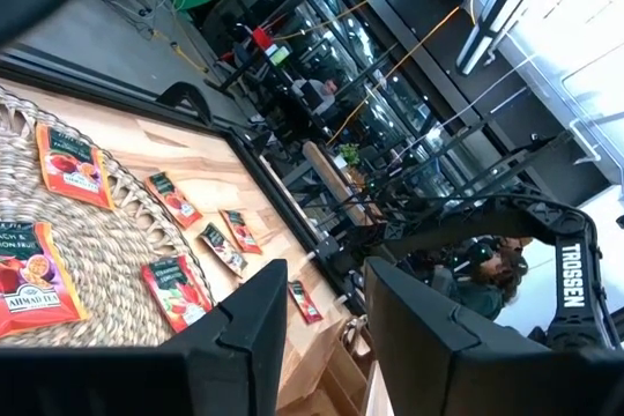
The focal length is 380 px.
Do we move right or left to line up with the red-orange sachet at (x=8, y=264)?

Left, as far as I can tell.

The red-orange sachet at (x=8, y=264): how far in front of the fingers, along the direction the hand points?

Estimated 0.10 m.

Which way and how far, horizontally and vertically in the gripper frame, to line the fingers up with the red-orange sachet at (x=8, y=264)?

It's 0.18 m left and 0.05 m down.

